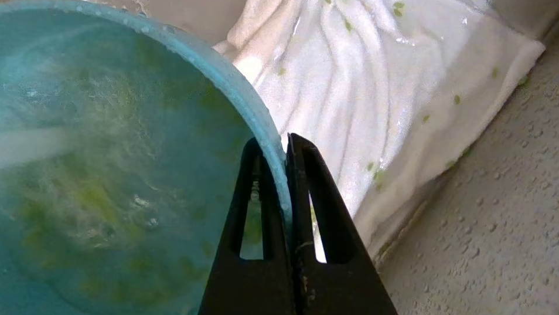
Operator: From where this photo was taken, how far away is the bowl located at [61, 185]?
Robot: 14.6 centimetres.
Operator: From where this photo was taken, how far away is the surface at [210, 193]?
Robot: 15.2 centimetres.
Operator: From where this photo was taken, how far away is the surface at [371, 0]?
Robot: 32.3 centimetres.
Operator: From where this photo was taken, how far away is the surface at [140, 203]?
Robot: 15.3 centimetres.
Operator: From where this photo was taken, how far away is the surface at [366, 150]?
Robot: 34.4 centimetres.
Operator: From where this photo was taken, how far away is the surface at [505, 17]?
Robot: 31.9 centimetres.
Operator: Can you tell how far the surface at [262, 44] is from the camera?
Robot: 32.2 centimetres.
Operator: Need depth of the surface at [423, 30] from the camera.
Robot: 32.5 centimetres.
